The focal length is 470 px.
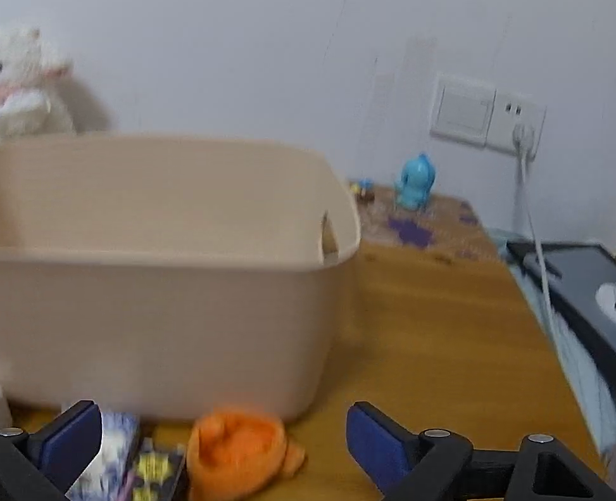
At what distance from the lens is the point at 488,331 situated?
0.385 metres

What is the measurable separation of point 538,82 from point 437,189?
22.9 cm

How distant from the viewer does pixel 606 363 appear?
459mm

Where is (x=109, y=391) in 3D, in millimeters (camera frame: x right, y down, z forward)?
(-103, 74, 226)

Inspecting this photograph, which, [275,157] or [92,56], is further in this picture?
[92,56]

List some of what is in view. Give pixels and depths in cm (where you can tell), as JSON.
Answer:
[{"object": "beige plastic bin", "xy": [107, 273], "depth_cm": 18.5}, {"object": "wooden table", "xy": [435, 337], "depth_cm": 36.9}, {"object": "wall socket", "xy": [512, 120], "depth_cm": 62.5}, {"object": "blue-and-white printed pack", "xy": [107, 463]}, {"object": "crumpled orange cloth", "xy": [236, 454], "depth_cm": 21.7}]

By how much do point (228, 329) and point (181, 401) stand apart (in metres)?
0.058

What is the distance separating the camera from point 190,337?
209 millimetres

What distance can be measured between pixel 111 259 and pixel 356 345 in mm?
211

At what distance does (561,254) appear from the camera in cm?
63.2

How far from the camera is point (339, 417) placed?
280 millimetres

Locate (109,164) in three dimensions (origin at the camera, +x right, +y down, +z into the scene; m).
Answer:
(-0.160, -0.074, 0.361)

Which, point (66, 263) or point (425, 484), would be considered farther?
point (66, 263)

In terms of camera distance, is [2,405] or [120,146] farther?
[120,146]

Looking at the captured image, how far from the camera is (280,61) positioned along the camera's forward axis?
0.606m

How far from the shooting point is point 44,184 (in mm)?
359

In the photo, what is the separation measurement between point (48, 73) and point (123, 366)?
19.42 inches

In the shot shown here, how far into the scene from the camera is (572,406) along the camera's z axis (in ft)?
1.020
